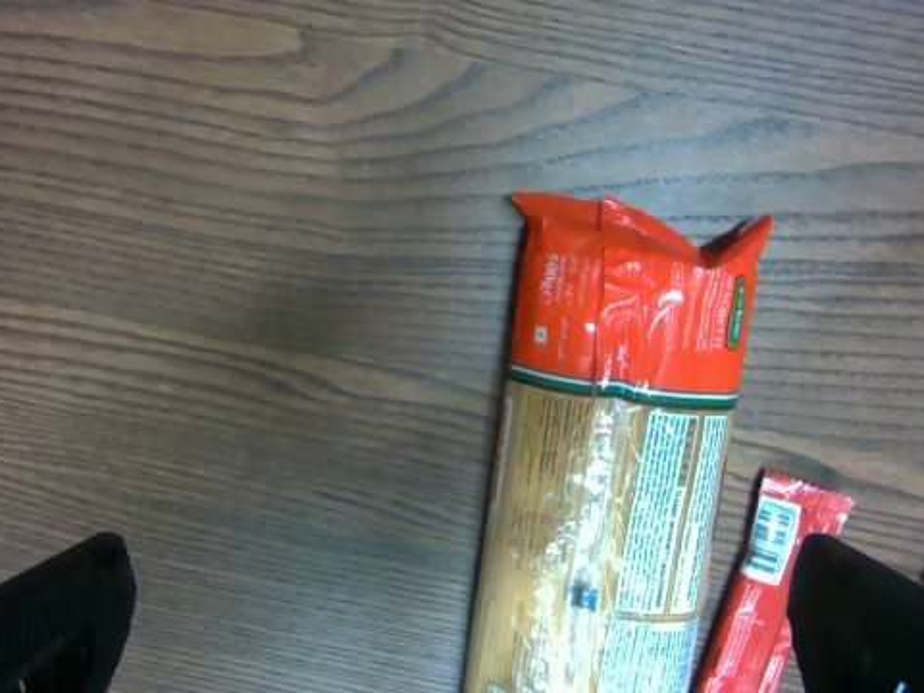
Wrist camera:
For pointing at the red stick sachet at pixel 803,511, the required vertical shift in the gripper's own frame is down.
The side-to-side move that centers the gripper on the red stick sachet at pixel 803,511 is 13.7 cm to the right.
